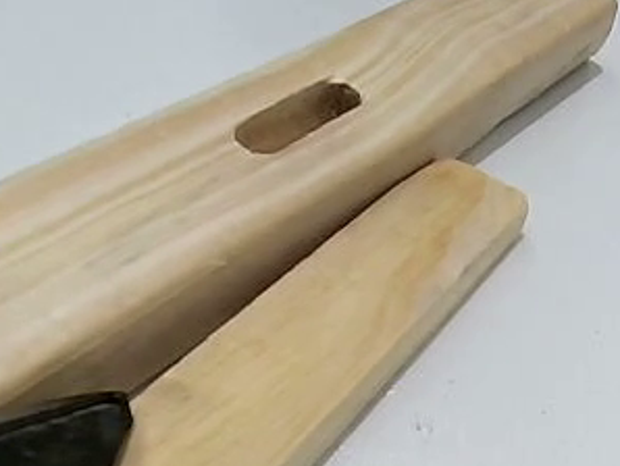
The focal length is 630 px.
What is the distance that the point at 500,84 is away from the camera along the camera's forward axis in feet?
0.532

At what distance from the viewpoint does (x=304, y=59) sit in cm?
16.0

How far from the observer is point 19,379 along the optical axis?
99mm

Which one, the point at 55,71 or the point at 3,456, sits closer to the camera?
the point at 3,456

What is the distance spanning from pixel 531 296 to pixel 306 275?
50 mm

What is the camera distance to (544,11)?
0.599 ft

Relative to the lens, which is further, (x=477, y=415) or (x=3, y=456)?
(x=477, y=415)

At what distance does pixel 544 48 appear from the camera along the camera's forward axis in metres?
0.173

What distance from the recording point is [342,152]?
0.136 meters

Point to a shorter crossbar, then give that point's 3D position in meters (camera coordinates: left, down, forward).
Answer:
(296, 373), at (0.003, 0.024, 0.108)

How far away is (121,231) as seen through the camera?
0.389 feet

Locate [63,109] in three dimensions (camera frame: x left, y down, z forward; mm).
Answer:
(57, -27, 175)

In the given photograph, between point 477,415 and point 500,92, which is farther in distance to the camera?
point 500,92

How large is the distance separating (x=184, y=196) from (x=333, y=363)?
0.041m

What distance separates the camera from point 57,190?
4.96 inches

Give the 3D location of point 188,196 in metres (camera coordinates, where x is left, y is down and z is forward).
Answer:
(0.021, -0.006, 0.125)

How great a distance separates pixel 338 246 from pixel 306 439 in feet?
0.145
